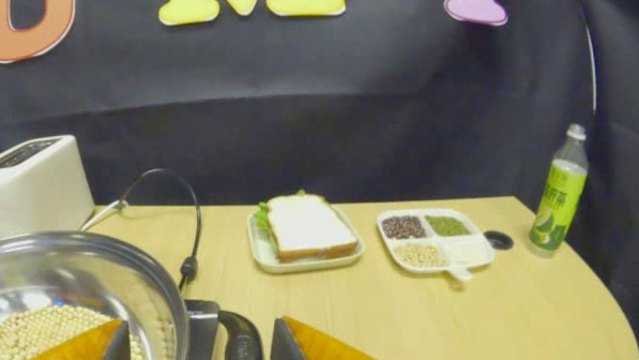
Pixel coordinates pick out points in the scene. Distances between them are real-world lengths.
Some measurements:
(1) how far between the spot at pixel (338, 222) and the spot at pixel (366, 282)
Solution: The distance separating the spot at pixel (338, 222) and the spot at pixel (366, 282) is roughly 11.1cm.
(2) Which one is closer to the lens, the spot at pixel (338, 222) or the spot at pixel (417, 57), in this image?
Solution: For the spot at pixel (338, 222) versus the spot at pixel (417, 57), closer to the camera is the spot at pixel (338, 222).
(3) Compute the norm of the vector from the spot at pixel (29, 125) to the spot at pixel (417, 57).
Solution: The 3D distance between the spot at pixel (29, 125) and the spot at pixel (417, 57) comes to 81.9cm.
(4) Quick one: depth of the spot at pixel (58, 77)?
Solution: The depth of the spot at pixel (58, 77) is 50.4cm.
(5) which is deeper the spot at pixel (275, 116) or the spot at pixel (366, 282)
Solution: Measured from the camera, the farther of the spot at pixel (275, 116) and the spot at pixel (366, 282) is the spot at pixel (275, 116).
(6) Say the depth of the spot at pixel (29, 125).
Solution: The camera's distance to the spot at pixel (29, 125) comes out to 51.1cm.
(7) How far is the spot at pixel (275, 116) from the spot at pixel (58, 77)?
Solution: A string stretched from the spot at pixel (275, 116) to the spot at pixel (58, 77) would measure 44.6cm.
